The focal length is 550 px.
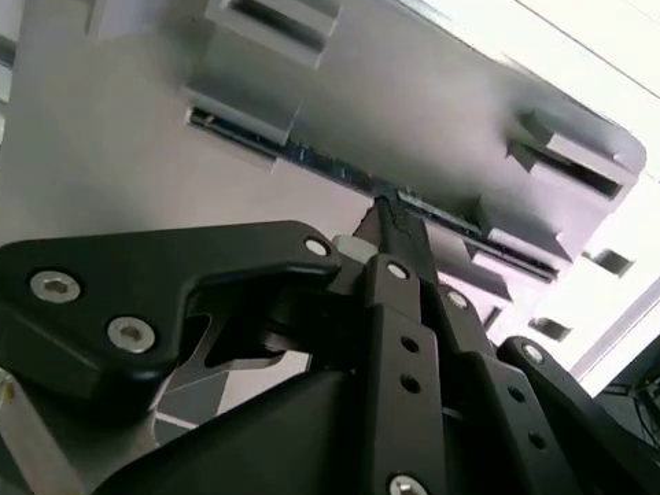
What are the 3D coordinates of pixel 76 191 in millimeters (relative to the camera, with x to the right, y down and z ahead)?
(-97, -21, 211)

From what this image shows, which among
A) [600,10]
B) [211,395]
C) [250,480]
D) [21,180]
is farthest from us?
[211,395]

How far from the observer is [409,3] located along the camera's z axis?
0.592 feet

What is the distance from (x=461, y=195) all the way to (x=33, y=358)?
0.163 meters

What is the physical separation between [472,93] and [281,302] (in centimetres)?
11.6

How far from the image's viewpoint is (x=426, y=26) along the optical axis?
7.06 inches

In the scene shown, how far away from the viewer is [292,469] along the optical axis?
0.229 feet

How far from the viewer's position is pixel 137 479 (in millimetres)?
60

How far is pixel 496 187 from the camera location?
0.202 m

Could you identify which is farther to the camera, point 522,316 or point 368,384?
point 522,316

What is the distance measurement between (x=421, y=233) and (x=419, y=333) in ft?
0.190

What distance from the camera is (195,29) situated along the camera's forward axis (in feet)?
0.598

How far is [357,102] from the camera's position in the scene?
0.191 meters

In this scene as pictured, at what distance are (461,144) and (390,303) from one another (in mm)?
106

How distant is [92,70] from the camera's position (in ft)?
0.625

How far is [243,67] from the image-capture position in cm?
18.7

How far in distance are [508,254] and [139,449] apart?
5.76 inches

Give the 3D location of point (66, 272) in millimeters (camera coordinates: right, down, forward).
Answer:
(-39, 4, 82)

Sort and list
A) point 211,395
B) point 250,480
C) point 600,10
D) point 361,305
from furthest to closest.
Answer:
1. point 211,395
2. point 600,10
3. point 361,305
4. point 250,480

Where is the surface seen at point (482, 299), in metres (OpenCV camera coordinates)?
(0.060, 0.021, 0.212)

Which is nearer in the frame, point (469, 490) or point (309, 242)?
point (469, 490)

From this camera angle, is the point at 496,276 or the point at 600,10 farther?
the point at 496,276

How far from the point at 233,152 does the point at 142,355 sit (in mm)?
112
